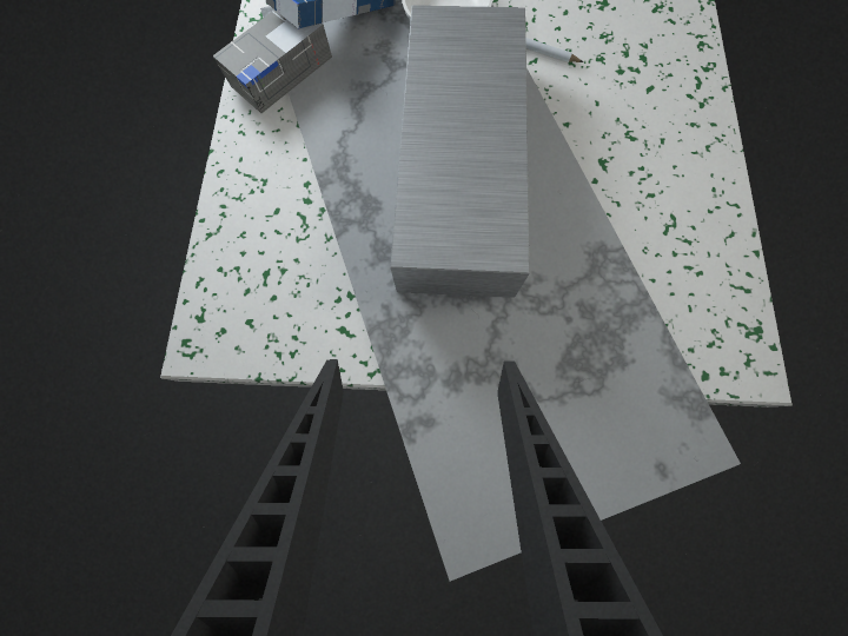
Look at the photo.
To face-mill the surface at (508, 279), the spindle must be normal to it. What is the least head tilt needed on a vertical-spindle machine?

90 degrees.

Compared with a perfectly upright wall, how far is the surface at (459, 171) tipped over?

90 degrees.

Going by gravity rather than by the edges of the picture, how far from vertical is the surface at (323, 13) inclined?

0 degrees.

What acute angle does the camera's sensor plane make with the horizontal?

15 degrees.

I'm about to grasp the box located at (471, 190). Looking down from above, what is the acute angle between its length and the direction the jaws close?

87 degrees.

